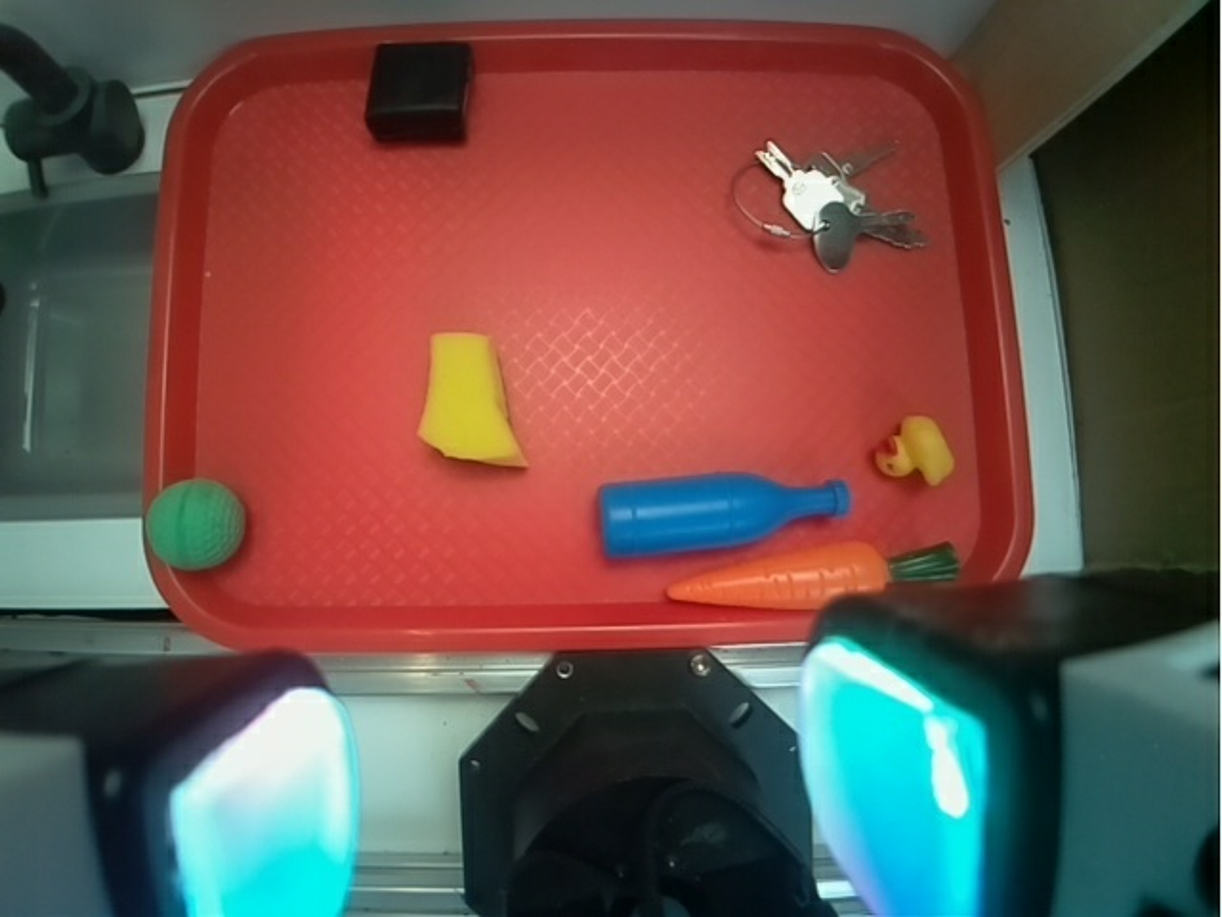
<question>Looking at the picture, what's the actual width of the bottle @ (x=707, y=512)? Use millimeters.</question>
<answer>30 millimeters</answer>
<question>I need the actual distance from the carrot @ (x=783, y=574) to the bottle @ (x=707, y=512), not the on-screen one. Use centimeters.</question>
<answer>4.3 centimeters</answer>
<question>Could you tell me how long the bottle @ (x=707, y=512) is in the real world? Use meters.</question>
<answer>0.108 meters</answer>
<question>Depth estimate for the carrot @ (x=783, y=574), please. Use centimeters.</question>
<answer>26.2 centimeters</answer>
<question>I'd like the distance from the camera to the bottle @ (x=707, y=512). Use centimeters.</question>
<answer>25.7 centimeters</answer>
